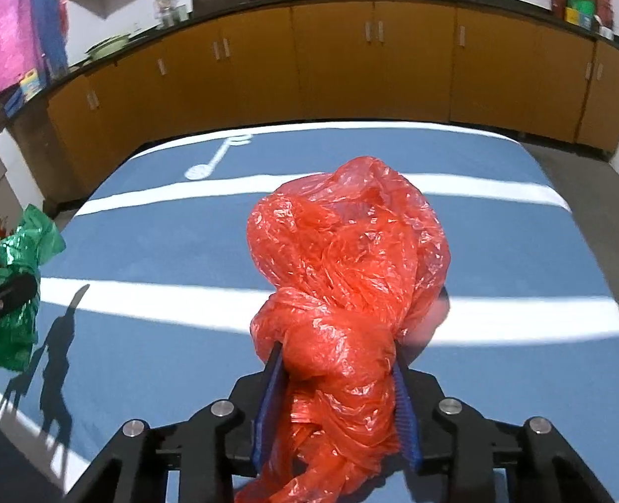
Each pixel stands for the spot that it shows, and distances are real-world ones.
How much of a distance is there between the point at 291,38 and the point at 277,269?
1477mm

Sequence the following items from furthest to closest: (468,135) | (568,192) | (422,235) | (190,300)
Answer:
1. (568,192)
2. (468,135)
3. (190,300)
4. (422,235)

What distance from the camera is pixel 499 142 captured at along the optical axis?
0.961ft

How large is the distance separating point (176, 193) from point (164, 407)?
217mm

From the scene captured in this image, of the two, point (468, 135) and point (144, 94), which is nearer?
point (468, 135)

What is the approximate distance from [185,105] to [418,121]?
4.185 ft

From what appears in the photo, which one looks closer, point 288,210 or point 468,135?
point 288,210

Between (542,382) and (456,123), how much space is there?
5.232 ft

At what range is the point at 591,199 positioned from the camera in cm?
91.8

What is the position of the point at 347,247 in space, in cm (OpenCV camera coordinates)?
(1.6, -0.2, 13.2)

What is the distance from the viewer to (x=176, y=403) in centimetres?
12.9

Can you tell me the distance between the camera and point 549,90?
1033 millimetres

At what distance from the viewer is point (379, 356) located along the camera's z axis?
0.098 meters

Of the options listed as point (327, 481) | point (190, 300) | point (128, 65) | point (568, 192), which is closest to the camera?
point (327, 481)

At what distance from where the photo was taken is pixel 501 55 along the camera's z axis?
39.90 inches

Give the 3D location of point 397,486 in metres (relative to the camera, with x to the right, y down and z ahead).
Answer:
(0.033, 0.092, 0.091)

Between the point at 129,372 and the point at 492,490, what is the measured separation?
0.590 ft

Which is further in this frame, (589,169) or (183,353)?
(589,169)

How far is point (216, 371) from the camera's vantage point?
0.141 metres

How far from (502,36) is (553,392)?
1.560 meters

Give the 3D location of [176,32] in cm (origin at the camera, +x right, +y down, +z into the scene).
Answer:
(-72.6, -115.8, 119.5)

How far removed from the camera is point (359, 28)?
1.116 meters

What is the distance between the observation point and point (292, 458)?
9.3 centimetres
